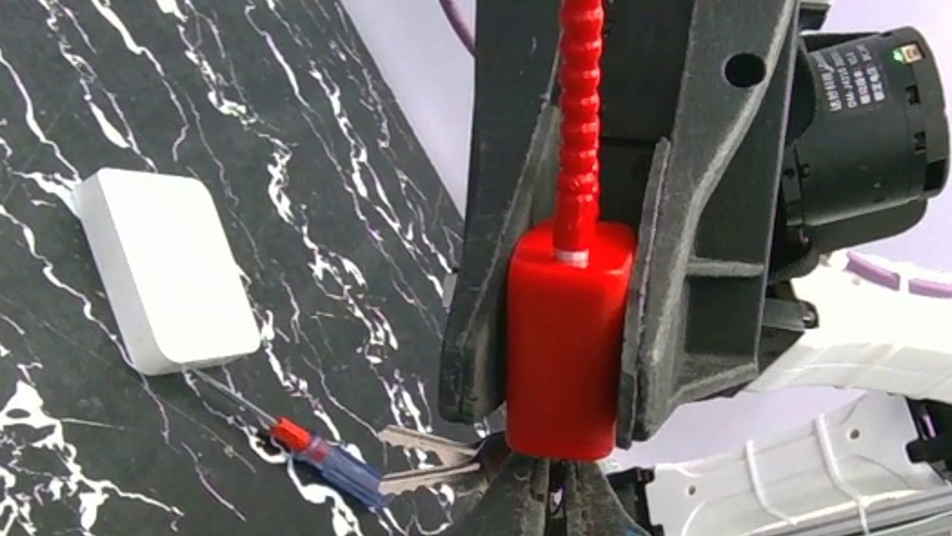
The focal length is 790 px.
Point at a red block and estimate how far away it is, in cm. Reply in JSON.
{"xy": [567, 298], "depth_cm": 11.2}
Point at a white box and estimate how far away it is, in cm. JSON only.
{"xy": [160, 251], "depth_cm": 40.1}
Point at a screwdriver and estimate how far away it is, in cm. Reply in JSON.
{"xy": [342, 469], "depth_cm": 48.8}
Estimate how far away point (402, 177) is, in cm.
70.2
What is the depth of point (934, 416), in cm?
47.1
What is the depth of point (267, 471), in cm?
44.9
